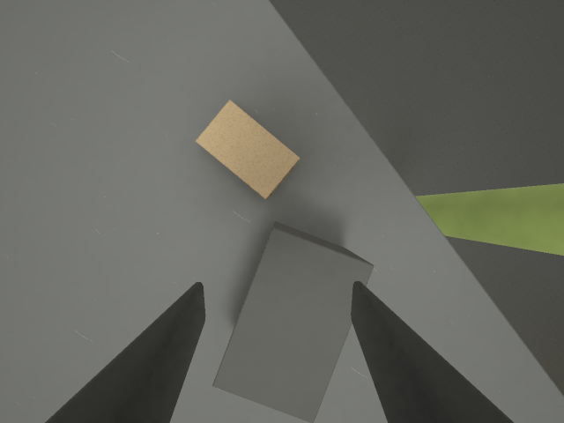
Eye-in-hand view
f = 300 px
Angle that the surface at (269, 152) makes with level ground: 0°
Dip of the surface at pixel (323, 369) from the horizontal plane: 0°
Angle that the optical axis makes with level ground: 89°
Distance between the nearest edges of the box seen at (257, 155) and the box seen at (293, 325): 22 mm
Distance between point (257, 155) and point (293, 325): 148 mm
